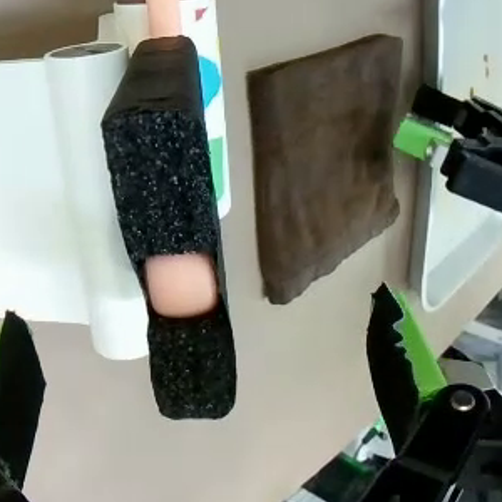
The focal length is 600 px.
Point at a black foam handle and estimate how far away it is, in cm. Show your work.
Location: (168, 186)
Opposite edges: (122, 237), (219, 224)
Size in the image = sqrt((219 - 122)^2 + (237 - 224)^2) = 98 px
Real size: about 2.0 cm
Distance from the camera = focal length * real size / size in the image = 600 * 2.0 / 98 = 12.2 cm
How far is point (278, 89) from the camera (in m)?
0.35
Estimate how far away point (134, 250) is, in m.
0.12
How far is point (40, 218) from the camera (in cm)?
20.6
